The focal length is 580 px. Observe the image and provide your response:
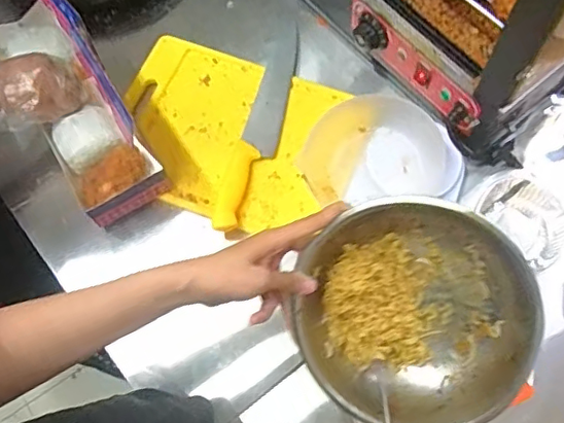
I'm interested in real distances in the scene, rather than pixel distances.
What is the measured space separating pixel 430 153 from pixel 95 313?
460mm

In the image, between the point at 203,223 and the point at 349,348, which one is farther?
the point at 203,223

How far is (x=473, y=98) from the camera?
2.347ft

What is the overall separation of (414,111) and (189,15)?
41.3 cm

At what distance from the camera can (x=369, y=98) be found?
771mm

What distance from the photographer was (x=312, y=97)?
0.852 m

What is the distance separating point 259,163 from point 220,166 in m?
0.054

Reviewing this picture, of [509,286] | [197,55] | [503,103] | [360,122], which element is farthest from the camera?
[197,55]

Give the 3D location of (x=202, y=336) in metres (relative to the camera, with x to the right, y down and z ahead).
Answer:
(-0.126, 0.198, 0.915)

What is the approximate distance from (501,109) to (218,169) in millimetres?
372

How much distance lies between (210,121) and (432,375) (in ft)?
1.518

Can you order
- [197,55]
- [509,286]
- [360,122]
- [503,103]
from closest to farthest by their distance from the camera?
[509,286] → [503,103] → [360,122] → [197,55]

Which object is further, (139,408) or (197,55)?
(197,55)

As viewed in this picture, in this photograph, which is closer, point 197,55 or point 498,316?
point 498,316

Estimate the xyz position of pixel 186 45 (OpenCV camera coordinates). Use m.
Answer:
(-0.144, -0.251, 0.888)

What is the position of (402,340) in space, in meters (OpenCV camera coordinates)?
(0.123, 0.130, 0.579)

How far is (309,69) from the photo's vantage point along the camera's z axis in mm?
932

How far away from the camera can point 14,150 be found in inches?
35.96

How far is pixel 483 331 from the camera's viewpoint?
0.559 metres

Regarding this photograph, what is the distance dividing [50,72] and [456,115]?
524 mm

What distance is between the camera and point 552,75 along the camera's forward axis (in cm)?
72.2

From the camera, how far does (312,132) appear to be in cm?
79.4

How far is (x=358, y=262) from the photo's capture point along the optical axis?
0.569m
